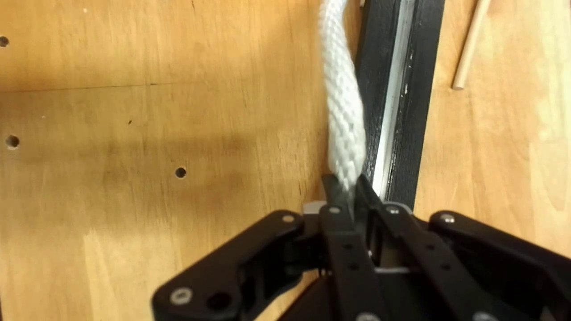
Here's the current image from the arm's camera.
Prompt: How far is pixel x=339, y=211 from where the picture was taken?
(A) 21.4 cm
(B) 12.6 cm
Response: (B) 12.6 cm

Prompt: Taking pixel x=346, y=278 as the reference, how far behind it is pixel x=362, y=39 in depth?
(A) 9.8 cm
(B) 18.8 cm
Response: (B) 18.8 cm

Prompt: Which is closer to where the photo was taken from, pixel x=541, y=224 or pixel x=432, y=72?
(A) pixel x=432, y=72
(B) pixel x=541, y=224
Response: (A) pixel x=432, y=72

Prompt: What's the distance to pixel x=18, y=285 from the camera position?
(A) 8.1 cm
(B) 27.0 cm
(C) 4.4 cm
(D) 14.8 cm
Response: (B) 27.0 cm

Prompt: Between pixel x=339, y=211 and pixel x=432, y=72, what's the distance?
(A) 41.4 cm
(B) 20.6 cm
(C) 83.0 cm
Response: (B) 20.6 cm

Prompt: is the camera less than 20 cm away from pixel x=311, y=198
(A) Yes
(B) No
Response: (B) No

Prompt: How far from pixel x=541, y=224 is pixel x=346, y=278?
(A) 12.8 cm
(B) 22.6 cm
(C) 39.8 cm
Response: (C) 39.8 cm

